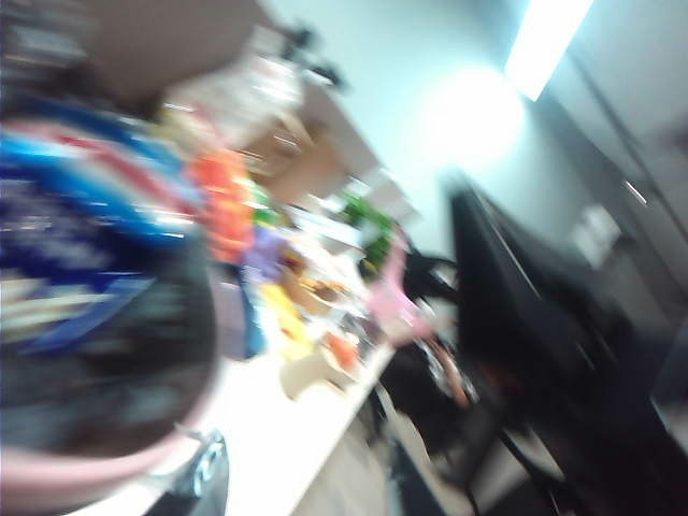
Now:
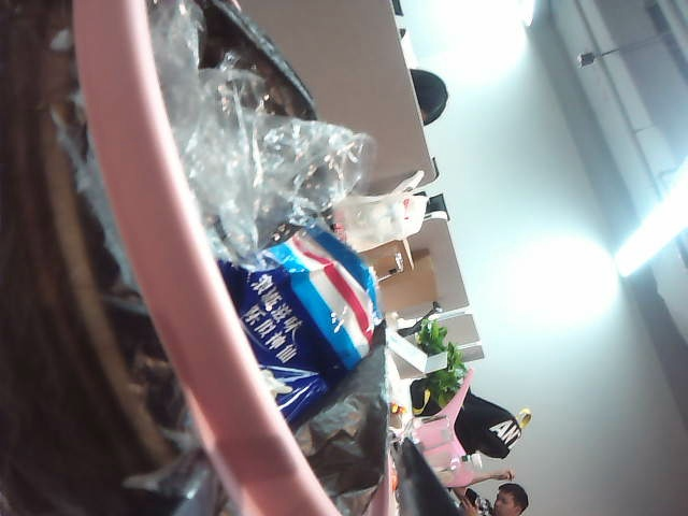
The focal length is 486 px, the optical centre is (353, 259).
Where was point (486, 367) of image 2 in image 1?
[423, 222]
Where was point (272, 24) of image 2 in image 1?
out of view
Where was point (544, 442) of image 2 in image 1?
hidden
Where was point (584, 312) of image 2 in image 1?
[498, 143]
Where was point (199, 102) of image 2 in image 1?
out of view
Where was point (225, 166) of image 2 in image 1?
out of view
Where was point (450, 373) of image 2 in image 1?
[382, 238]
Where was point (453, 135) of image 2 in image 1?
out of view
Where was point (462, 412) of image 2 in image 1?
[408, 272]
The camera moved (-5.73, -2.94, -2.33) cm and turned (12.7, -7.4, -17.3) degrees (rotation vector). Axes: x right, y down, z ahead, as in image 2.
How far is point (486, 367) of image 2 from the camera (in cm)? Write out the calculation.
Match in image 1: (423, 222)
Lens distortion: small
With the camera's turn undone = (423, 222) rotated by (-12.7, 7.4, 17.3) degrees = (481, 363)
Shift in x = 481 - 486 = -5 px, too small to triangulate
Depth by eye: about 479.8 cm
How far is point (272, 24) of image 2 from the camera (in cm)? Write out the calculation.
Match in image 1: out of view, so can't triangulate
Depth by eye: about 57.2 cm
